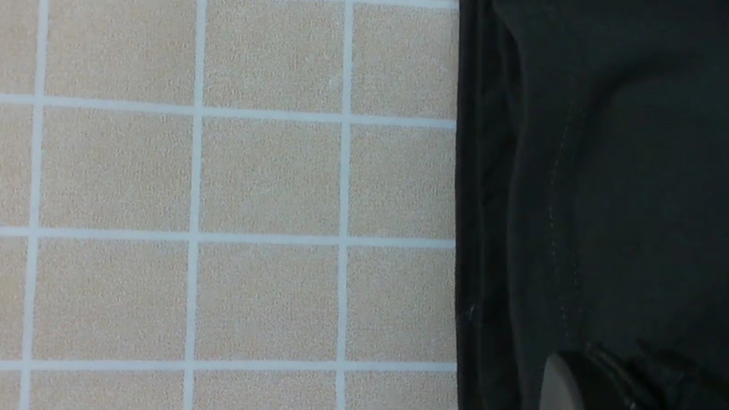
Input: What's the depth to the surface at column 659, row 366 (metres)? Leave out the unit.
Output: 0.112
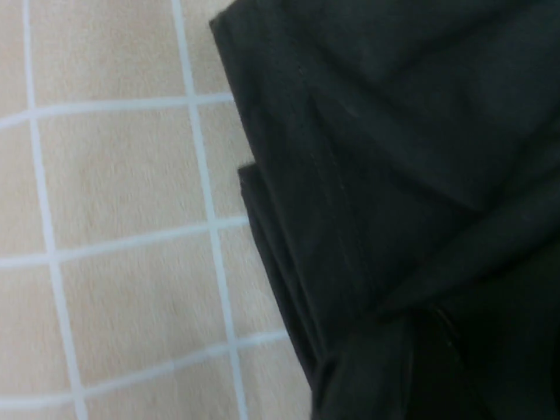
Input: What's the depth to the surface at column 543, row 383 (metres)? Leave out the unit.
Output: 0.138
